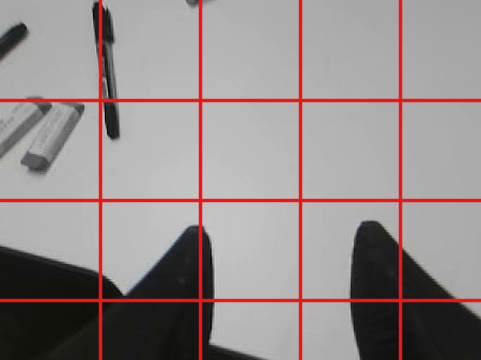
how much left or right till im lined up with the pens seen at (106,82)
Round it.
It comes to 13 cm left.
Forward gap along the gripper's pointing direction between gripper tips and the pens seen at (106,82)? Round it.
That'd be 30 cm.
